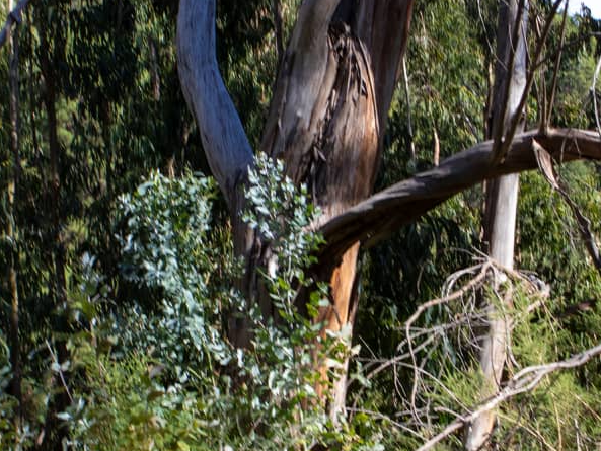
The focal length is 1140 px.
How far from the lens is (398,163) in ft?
37.7

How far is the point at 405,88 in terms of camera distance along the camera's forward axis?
38.1 feet

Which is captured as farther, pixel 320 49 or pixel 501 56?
pixel 501 56

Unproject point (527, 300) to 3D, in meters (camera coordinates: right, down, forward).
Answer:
(1.16, 0.38, 5.84)

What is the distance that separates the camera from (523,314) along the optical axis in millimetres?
5463

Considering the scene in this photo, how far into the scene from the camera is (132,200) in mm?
5914

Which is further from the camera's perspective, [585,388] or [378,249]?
[378,249]

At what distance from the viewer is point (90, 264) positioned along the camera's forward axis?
554 centimetres

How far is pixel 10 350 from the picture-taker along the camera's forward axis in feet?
34.1

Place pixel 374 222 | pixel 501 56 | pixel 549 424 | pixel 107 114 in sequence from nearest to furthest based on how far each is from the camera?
pixel 549 424, pixel 374 222, pixel 501 56, pixel 107 114

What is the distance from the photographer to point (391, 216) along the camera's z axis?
7.55 meters

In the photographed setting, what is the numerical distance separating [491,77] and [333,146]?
5621 mm

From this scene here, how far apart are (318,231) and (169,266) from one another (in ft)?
5.74

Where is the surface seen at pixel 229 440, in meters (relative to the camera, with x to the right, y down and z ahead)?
(-0.37, 1.12, 5.88)

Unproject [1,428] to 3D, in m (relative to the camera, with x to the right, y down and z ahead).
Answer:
(-1.54, 1.04, 5.78)

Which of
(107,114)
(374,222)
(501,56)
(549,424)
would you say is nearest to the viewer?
(549,424)

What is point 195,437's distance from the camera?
551 centimetres

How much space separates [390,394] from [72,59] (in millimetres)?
5758

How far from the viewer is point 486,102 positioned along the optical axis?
486 inches

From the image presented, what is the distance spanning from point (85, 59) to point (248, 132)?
188cm

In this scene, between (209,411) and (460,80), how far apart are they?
24.8 feet

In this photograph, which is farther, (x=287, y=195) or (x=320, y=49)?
(x=320, y=49)

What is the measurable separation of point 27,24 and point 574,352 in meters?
7.65
